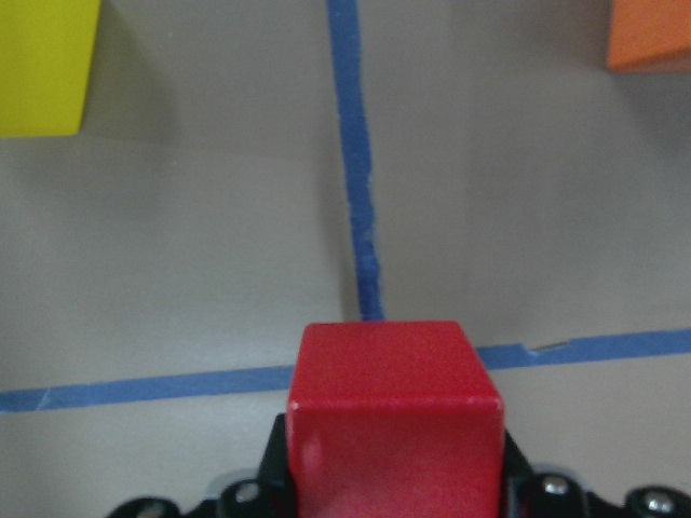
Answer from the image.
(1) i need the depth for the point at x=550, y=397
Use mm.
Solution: 203 mm
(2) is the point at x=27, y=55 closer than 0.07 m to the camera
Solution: No
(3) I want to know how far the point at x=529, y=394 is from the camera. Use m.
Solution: 0.20 m
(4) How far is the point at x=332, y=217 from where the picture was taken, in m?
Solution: 0.19 m
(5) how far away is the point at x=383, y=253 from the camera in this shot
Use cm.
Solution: 19 cm
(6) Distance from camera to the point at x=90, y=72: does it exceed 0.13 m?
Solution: Yes
